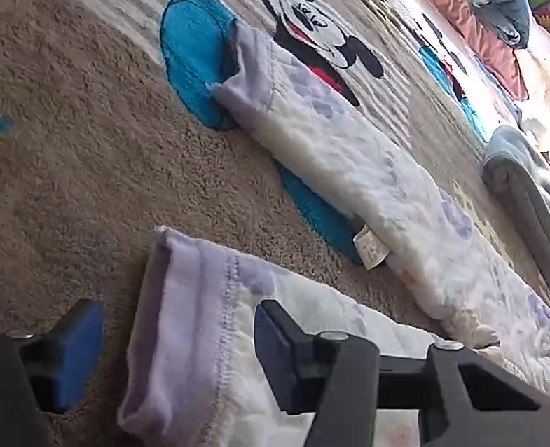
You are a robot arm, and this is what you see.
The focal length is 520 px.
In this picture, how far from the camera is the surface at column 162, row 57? About 26.7 cm.
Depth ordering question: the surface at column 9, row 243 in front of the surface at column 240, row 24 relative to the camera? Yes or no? Yes.
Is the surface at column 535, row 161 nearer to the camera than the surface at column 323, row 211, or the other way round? The surface at column 323, row 211.
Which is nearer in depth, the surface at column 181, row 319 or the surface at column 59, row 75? The surface at column 181, row 319.
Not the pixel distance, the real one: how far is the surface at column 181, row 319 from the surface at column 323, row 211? About 15.2 cm.
